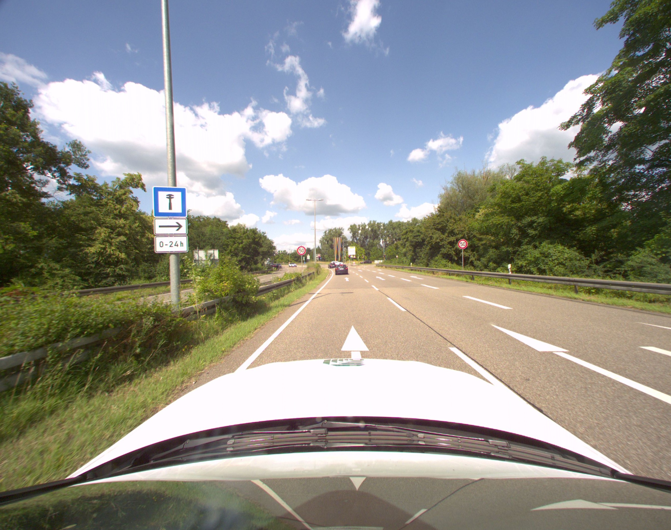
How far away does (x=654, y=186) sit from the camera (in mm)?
13133

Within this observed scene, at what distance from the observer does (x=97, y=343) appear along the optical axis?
10.4 ft

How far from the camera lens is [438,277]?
23.2 meters

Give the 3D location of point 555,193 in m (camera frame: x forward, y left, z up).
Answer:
(15.30, -13.14, 4.21)

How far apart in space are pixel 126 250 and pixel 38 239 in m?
5.50

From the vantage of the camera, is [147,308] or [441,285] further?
[441,285]

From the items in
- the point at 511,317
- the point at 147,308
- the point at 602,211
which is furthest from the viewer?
the point at 602,211

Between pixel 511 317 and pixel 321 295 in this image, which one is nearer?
pixel 511 317

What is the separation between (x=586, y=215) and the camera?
57.5 feet

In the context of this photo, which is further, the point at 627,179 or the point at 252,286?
the point at 627,179

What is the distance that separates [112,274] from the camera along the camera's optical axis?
22199 millimetres

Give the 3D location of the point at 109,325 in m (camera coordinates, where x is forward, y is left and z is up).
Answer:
(3.16, 2.91, -0.76)

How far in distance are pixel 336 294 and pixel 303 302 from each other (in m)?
3.07

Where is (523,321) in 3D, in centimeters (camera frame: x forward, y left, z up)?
(632, -462, -144)

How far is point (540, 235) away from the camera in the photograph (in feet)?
57.6

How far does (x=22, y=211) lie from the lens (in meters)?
23.8

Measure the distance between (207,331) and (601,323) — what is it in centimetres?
903

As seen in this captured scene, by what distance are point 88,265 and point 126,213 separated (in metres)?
5.61

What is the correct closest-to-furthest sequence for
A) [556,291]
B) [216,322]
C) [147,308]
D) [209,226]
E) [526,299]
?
[147,308], [216,322], [526,299], [556,291], [209,226]

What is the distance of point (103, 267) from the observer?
22.8 meters

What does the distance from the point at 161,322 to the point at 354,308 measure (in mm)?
5733

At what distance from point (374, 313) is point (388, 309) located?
0.91m

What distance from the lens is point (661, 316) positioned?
22.2ft
